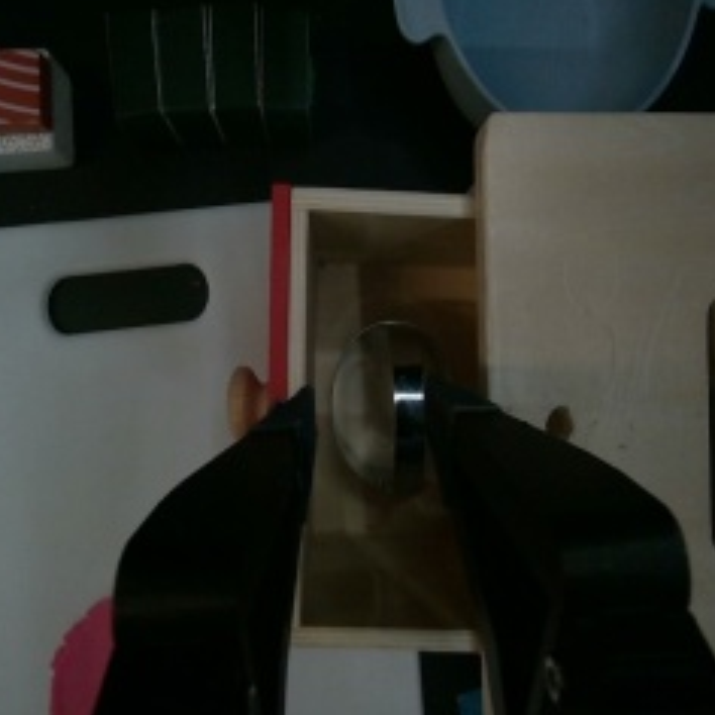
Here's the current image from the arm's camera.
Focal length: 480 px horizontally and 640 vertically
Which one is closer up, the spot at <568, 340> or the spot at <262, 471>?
the spot at <262, 471>
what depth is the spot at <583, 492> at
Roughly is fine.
around 8 centimeters
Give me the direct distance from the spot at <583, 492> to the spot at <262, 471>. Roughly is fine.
around 6 centimeters
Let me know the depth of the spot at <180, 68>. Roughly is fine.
around 21 centimeters
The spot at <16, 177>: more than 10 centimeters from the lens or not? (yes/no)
yes
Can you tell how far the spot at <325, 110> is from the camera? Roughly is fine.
around 25 centimeters
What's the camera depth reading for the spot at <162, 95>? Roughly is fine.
around 21 centimeters
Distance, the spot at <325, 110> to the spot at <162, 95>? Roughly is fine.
around 8 centimeters
